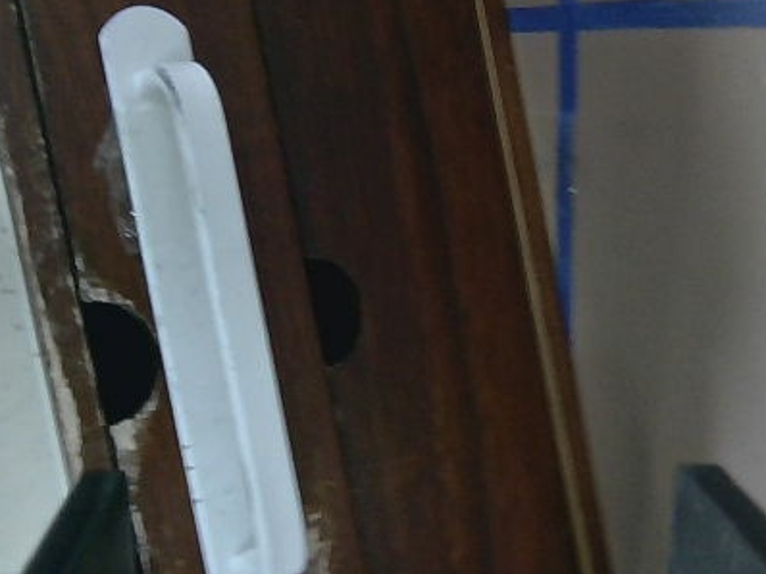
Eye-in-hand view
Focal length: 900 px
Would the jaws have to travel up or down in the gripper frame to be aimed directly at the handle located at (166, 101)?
Up.
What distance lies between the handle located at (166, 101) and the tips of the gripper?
About 15.9 centimetres.
